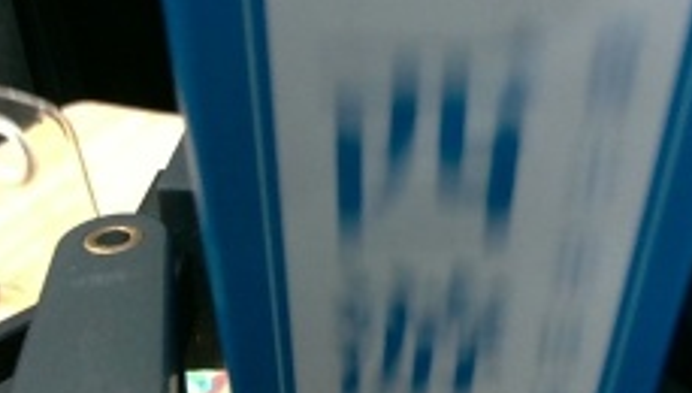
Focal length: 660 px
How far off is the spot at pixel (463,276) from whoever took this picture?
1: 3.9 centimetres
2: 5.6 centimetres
2
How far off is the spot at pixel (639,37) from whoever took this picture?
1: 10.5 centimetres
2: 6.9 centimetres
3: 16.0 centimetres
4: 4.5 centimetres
4
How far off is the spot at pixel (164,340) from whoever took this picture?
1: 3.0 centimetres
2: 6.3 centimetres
2
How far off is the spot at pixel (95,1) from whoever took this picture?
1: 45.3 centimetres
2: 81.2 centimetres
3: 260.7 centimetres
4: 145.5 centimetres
4
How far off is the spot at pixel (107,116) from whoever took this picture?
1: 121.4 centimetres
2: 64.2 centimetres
2
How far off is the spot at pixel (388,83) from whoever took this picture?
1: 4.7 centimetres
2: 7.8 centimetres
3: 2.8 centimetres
1
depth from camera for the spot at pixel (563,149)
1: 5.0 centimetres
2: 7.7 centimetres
1
